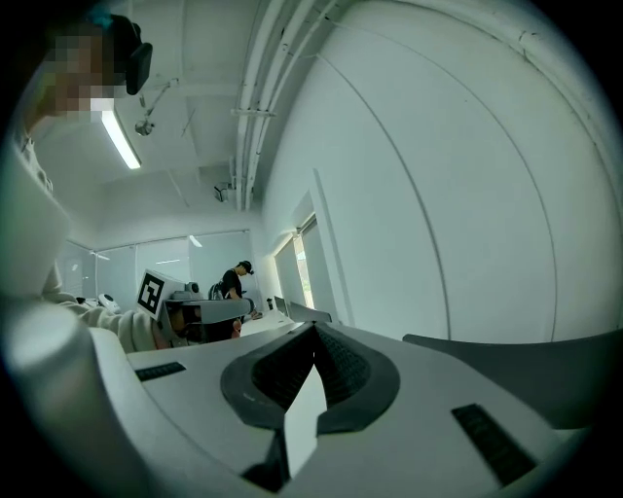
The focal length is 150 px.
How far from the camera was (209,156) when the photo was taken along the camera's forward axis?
211.2 centimetres

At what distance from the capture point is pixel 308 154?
934 millimetres

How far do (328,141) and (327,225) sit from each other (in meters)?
0.484

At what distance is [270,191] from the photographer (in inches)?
79.40

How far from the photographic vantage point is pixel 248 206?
270.0cm

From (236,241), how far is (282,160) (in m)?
1.805

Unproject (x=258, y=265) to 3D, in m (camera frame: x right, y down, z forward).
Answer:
(-1.089, 0.231, 2.621)

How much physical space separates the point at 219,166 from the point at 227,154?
40.3cm

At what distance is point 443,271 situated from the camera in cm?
34.6

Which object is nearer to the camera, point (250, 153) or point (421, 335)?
point (421, 335)

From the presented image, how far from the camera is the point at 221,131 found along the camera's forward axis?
1.729m

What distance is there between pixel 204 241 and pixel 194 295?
2783mm

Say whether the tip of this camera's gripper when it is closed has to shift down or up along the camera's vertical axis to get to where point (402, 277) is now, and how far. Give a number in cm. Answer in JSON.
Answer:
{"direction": "down", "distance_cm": 3.4}

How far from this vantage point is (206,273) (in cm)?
219.5

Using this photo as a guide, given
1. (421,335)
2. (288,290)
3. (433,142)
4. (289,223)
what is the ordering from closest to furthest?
(433,142) → (421,335) → (289,223) → (288,290)

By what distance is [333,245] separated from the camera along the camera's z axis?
2.540ft

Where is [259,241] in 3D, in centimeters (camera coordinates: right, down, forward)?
(-111.8, -21.2, 274.2)

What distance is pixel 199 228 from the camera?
2311mm

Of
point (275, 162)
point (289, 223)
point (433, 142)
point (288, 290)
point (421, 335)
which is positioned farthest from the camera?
point (288, 290)

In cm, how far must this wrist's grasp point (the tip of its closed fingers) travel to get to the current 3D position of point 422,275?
45.2

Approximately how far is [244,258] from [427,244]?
8.977 feet

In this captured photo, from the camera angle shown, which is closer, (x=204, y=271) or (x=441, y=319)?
(x=441, y=319)

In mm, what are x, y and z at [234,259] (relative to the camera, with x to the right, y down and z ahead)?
(-1505, 120, 2465)

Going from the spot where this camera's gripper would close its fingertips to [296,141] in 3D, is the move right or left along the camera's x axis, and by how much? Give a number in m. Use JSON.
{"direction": "left", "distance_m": 0.170}

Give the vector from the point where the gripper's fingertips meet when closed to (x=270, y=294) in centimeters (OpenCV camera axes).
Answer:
(-84.9, 70.8, 246.0)

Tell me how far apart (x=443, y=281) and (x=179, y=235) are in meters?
3.407
